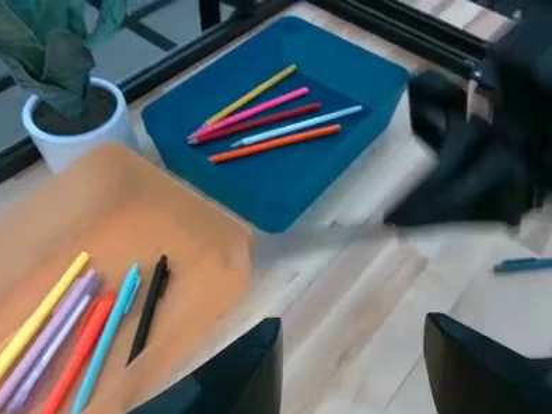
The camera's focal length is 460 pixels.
Prompt: does the gripper need to shift right to line up with the black pen seen at [160, 273]
Response: no

Prompt: Should the end effector go left or right so it's aligned with the blue pen seen at [132, 279]?
Response: left

Prompt: Along the approach direction, how far is the black pen seen at [160, 273] past the fingertips? Answer in cm.
Response: 29.5 centimeters

Prompt: What distance along the pointing axis separates the jaws from the blue pen seen at [132, 279]? Answer in cm.
Response: 28.7 centimeters

